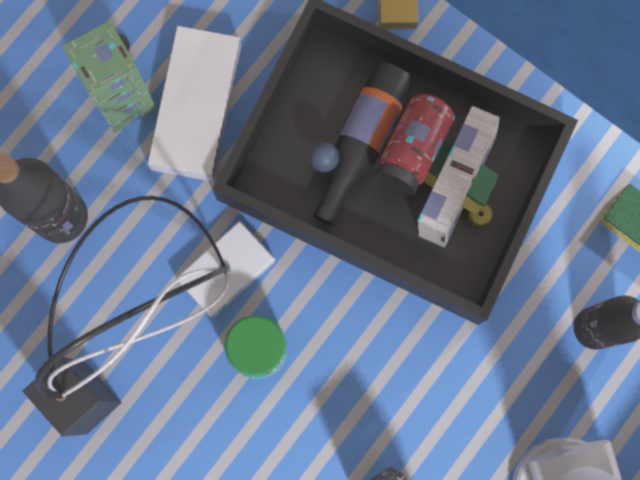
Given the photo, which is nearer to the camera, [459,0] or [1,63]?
[1,63]

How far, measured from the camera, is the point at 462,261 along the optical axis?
4.862 ft

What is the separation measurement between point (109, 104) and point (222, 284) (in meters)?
0.280

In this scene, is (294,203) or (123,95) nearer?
(123,95)

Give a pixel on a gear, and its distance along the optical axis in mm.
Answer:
(483,218), 1474 mm

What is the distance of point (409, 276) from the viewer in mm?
1404

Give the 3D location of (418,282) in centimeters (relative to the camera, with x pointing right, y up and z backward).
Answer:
(12.9, -5.6, -140.3)

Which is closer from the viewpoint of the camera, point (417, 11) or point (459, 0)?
point (417, 11)

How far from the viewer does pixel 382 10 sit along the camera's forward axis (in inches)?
59.57

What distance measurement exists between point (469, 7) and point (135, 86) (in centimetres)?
117.7

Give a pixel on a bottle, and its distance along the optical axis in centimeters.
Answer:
(364,135), 144.6 centimeters

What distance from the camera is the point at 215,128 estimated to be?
4.813ft

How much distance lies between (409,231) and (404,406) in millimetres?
240

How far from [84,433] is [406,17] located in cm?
72.0

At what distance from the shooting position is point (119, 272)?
1.473m

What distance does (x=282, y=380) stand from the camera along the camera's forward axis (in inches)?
57.23

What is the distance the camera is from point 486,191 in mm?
1452

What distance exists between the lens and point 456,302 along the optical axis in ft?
4.594

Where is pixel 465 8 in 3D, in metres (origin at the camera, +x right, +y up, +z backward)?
(0.321, 0.510, -2.364)
